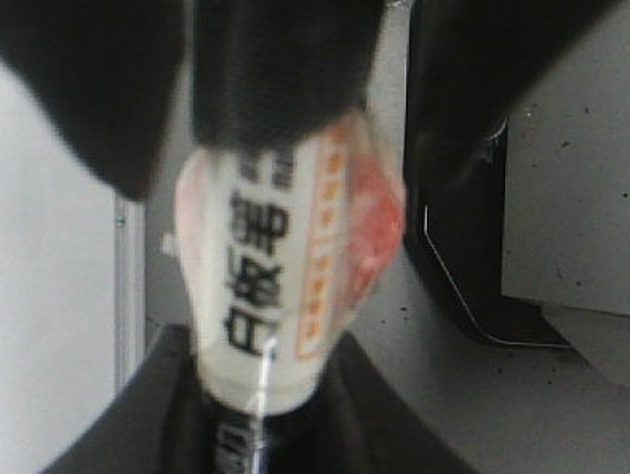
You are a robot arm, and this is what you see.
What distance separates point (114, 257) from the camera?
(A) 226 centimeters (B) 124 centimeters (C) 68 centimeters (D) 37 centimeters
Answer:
D
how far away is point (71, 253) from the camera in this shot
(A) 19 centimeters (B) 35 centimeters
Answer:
B
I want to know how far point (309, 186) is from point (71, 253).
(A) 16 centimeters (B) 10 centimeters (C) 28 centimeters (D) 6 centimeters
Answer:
C
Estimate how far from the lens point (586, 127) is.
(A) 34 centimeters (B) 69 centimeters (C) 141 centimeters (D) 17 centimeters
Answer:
B
